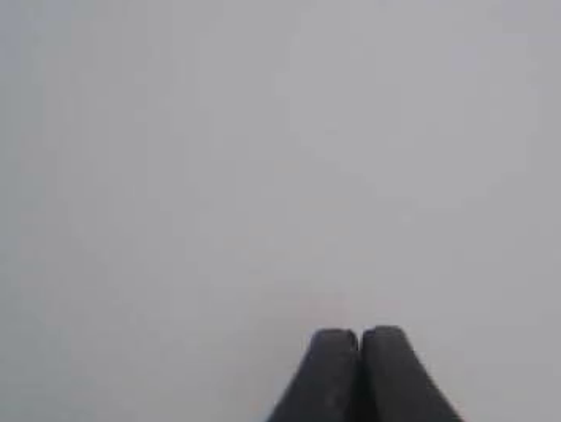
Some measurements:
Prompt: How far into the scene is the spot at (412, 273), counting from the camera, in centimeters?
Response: about 59.5 cm

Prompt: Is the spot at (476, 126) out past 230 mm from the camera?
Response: yes

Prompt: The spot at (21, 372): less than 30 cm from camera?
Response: no

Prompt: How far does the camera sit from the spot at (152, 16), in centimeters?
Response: about 55.1 cm

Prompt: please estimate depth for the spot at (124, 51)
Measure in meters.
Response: about 0.555 m

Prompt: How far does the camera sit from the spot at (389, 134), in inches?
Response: about 22.6 in

